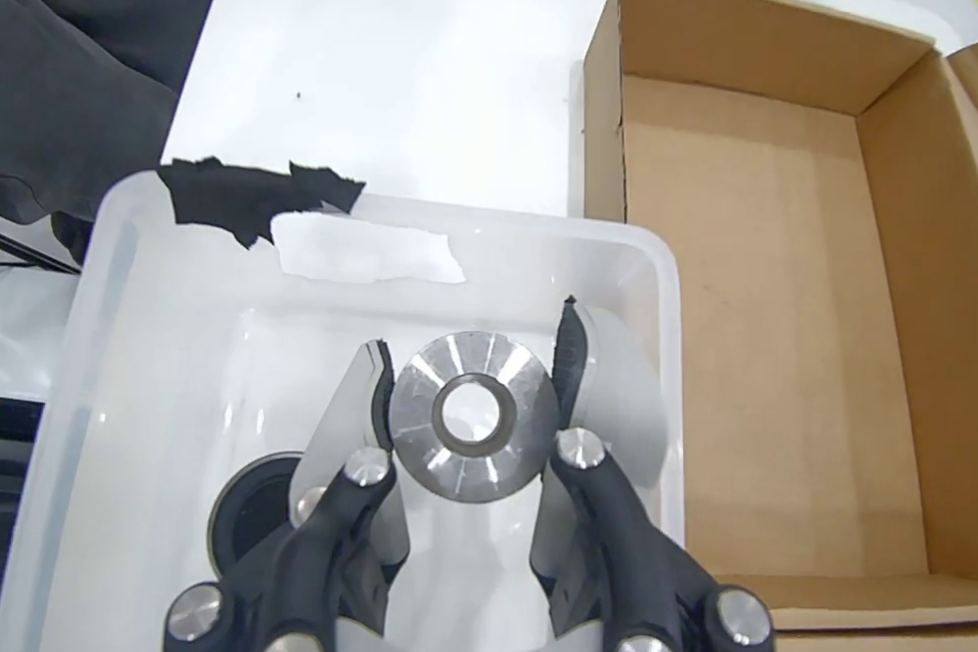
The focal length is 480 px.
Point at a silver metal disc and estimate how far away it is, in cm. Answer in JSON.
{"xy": [483, 452], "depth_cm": 10.7}
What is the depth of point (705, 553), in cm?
23.8
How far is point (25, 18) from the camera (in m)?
0.34
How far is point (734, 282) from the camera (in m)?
0.28
